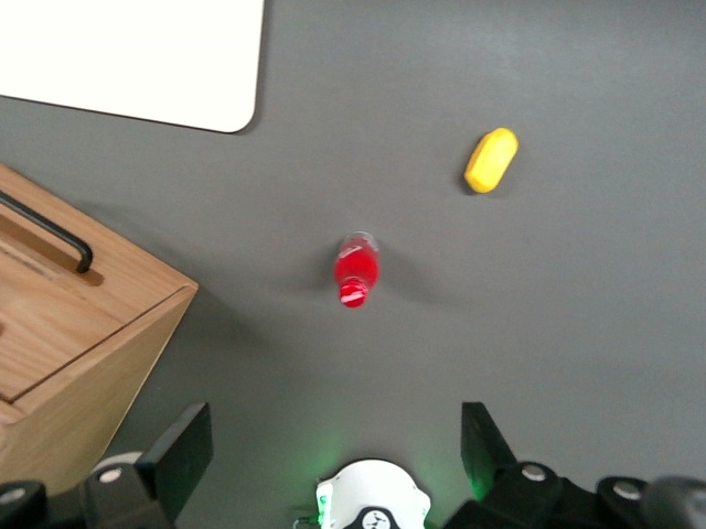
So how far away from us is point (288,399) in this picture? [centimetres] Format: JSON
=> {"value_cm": 66.2}
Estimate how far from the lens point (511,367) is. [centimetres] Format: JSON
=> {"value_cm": 63.5}
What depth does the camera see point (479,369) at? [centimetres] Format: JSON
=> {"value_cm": 63.7}
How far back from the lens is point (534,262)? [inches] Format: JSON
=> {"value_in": 23.2}
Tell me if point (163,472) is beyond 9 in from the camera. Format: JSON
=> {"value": false}
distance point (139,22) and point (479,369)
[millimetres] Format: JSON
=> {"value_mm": 652}
